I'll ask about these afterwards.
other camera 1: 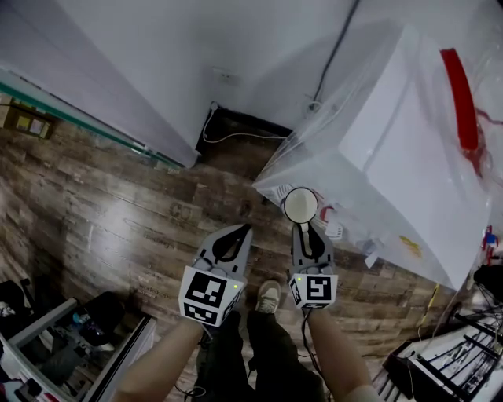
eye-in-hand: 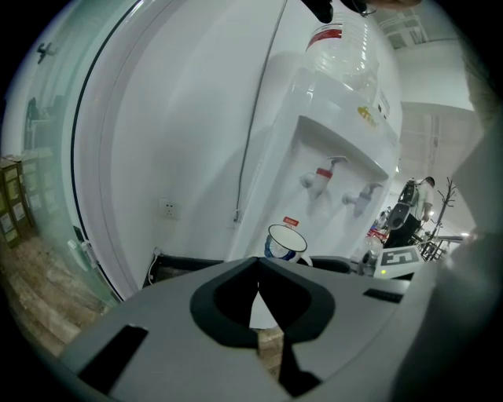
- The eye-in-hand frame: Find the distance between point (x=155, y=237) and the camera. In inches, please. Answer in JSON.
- {"estimate_in": 17.7}
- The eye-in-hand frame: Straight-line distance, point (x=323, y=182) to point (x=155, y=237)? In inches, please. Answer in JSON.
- {"estimate_in": 25.9}
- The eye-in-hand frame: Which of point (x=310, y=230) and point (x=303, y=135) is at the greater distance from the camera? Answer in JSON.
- {"estimate": "point (x=310, y=230)"}
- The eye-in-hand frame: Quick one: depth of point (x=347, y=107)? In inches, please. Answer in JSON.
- {"estimate_in": 5.3}
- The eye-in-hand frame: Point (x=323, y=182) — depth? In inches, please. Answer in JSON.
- {"estimate_in": 6.3}
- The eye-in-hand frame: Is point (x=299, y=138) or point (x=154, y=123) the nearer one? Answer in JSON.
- {"estimate": "point (x=299, y=138)"}
